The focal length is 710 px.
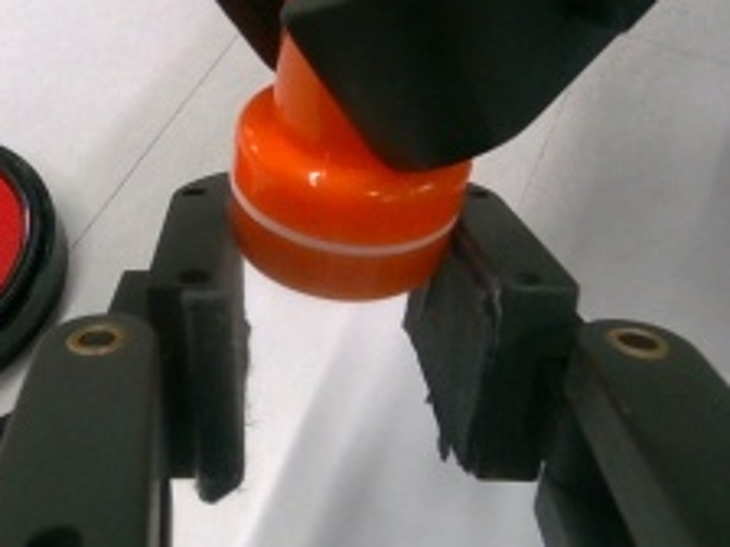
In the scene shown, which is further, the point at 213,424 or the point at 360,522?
the point at 360,522

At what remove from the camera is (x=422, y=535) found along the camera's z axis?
0.134m

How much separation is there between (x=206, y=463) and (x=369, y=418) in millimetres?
71

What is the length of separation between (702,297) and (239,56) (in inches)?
5.23

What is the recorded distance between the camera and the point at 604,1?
0.059 m

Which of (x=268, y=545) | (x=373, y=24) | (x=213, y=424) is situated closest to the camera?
(x=373, y=24)

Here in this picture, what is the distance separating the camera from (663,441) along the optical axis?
6.4cm

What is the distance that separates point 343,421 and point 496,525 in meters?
0.035

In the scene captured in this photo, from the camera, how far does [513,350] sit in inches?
3.15

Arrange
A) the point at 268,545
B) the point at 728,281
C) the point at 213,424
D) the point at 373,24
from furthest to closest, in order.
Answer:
the point at 728,281
the point at 268,545
the point at 213,424
the point at 373,24

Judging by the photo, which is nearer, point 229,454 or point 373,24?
point 373,24

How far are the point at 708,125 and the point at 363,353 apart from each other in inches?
4.46

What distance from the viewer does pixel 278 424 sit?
0.468 ft

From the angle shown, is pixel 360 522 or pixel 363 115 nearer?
pixel 363 115

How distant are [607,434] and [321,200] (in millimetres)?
35

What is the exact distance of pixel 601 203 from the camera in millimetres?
180

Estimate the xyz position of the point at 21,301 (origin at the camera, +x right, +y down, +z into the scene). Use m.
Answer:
(-0.072, 0.006, 0.140)

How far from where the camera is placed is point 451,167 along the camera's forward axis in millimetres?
77

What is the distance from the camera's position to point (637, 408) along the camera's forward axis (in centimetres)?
6.8

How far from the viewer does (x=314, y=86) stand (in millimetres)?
68

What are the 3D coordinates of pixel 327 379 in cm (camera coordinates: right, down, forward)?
(-0.8, 2.2, 14.9)

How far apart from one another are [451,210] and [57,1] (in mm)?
180

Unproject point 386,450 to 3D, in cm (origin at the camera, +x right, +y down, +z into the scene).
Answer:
(0.4, 3.6, 14.2)
